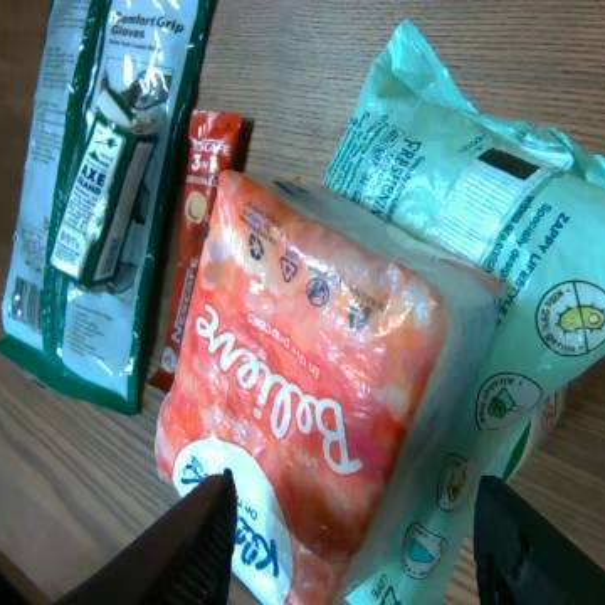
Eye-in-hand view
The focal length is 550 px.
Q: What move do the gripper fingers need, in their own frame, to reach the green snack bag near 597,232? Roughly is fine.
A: 0.04 meters to the right; 0.04 meters up; 0.01 meters forward
